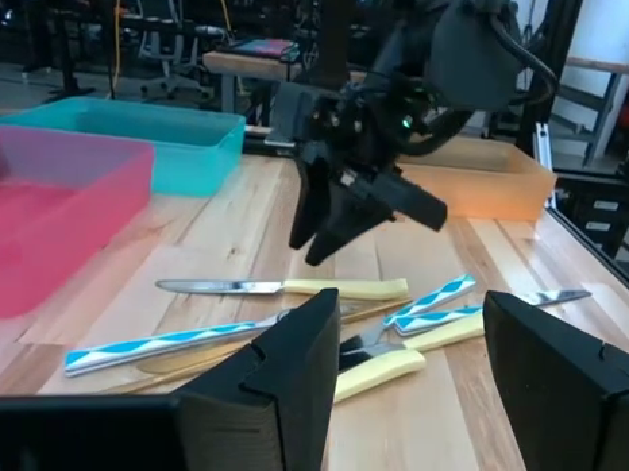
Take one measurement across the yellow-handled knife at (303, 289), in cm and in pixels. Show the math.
True span: about 20.3 cm
Opposite edges: (169, 290), (408, 289)
Apparent span = sqrt((408 - 169)^2 + (290 - 289)^2) = 239 px
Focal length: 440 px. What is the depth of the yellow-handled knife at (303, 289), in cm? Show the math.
Depth = focal length * true span / apparent span = 440 * 20.3 / 239 = 37.4 cm
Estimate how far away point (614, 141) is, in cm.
388.7
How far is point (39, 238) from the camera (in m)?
0.304
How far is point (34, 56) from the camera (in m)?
3.814
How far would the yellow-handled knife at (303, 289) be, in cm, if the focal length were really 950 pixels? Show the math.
Depth = focal length * true span / apparent span = 950 * 20.3 / 239 = 80.7 cm
